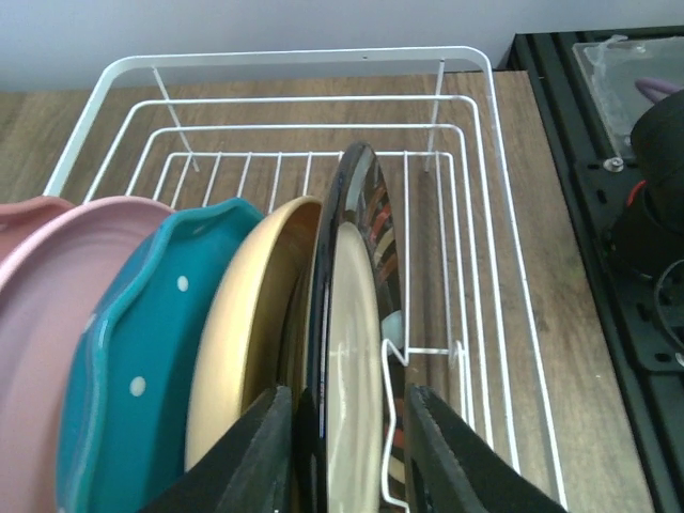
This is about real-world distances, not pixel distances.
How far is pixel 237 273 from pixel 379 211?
0.364 ft

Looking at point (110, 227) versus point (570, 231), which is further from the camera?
point (570, 231)

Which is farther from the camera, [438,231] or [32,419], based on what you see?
[438,231]

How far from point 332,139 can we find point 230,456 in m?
0.407

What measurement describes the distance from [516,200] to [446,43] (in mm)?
254

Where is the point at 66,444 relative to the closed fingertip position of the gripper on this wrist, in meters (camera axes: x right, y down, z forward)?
(-0.084, 0.020, 0.028)

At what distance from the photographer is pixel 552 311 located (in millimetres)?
329

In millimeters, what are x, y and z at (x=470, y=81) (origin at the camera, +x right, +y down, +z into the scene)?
(141, -202, 472)

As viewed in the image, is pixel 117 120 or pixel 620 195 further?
pixel 117 120

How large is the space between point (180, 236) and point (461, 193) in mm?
285

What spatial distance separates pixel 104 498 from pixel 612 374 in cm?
32.0

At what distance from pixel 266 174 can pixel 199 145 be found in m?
0.091

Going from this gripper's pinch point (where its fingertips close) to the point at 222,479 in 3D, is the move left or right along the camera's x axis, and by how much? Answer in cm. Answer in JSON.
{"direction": "left", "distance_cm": 1.8}

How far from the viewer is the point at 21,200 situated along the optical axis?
43.0 centimetres

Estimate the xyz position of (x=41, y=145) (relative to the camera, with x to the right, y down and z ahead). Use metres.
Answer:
(-0.347, -0.130, 0.470)

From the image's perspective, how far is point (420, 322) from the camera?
330 mm

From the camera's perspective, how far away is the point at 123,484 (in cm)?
13.7

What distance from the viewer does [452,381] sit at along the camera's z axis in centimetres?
30.7

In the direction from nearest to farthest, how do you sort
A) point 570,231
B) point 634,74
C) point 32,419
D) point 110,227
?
point 32,419 < point 110,227 < point 570,231 < point 634,74

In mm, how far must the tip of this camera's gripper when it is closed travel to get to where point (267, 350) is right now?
49

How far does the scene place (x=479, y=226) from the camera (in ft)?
1.226

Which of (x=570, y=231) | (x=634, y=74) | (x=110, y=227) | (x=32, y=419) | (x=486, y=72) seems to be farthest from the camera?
(x=634, y=74)

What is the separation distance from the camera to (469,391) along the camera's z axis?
0.975ft

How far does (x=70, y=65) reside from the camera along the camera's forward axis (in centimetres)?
55.7

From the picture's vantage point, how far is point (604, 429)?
0.284 meters

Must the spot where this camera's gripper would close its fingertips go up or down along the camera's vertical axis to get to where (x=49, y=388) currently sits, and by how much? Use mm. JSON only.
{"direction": "down", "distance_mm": 20}

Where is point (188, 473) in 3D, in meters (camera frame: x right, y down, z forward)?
(-0.023, 0.031, 0.060)
